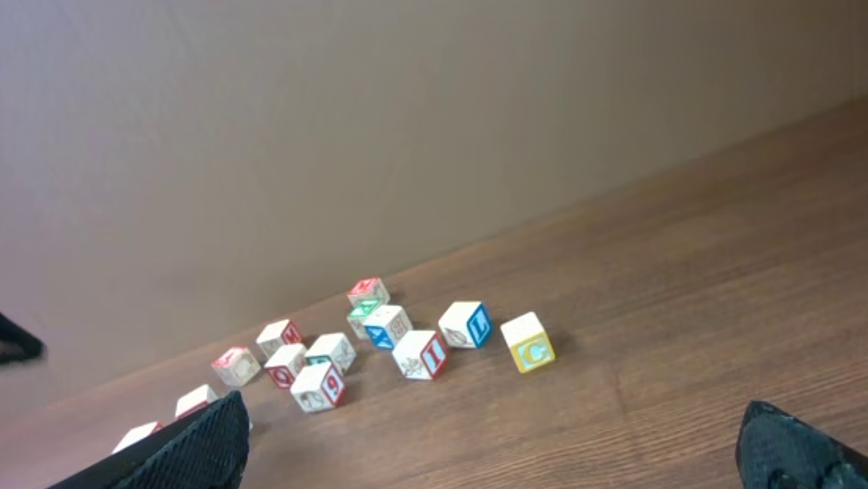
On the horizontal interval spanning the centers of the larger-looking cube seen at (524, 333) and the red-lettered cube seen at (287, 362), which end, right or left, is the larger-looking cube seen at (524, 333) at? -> right
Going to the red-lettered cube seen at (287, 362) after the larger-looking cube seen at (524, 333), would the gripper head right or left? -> left
